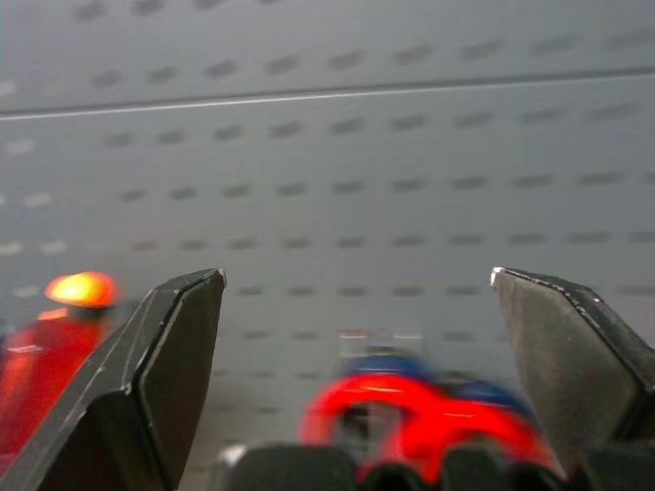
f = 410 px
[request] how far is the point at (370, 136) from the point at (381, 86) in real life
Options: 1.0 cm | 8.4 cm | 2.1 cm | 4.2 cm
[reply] 2.1 cm
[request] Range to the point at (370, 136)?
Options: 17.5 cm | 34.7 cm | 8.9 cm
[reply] 17.5 cm
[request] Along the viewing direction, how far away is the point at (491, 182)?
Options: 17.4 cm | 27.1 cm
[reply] 17.4 cm
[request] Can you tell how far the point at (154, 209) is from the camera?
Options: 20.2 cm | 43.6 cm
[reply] 20.2 cm
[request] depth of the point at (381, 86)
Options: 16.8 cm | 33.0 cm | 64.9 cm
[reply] 16.8 cm
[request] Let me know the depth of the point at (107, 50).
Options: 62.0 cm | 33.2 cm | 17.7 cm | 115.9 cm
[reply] 17.7 cm
